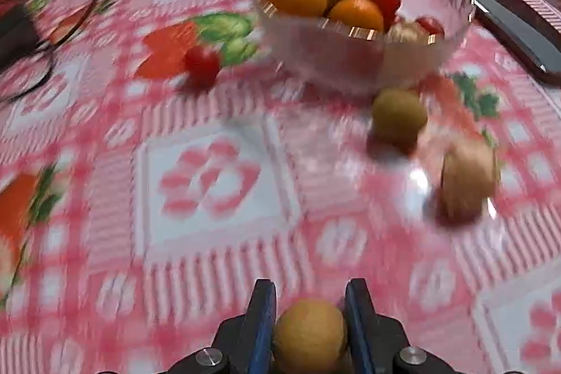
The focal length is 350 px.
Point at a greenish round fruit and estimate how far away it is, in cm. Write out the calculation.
Position in the image: (398, 116)
Opposite edges: (372, 105), (423, 128)
Apparent size = √((423 − 372)² + (128 − 105)²) = 56 px
True size ≈ 2.6 cm
Distance = focal length × true size / apparent size = 350 × 2.6 / 56 = 16.2 cm
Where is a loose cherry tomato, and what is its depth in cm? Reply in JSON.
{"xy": [203, 65], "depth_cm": 17.8}
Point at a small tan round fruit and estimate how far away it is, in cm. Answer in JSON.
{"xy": [310, 339], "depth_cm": 9.3}
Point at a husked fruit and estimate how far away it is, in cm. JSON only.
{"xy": [468, 180], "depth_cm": 13.3}
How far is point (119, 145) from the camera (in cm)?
16.8
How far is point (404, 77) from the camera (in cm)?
16.4
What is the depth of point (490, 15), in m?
0.221
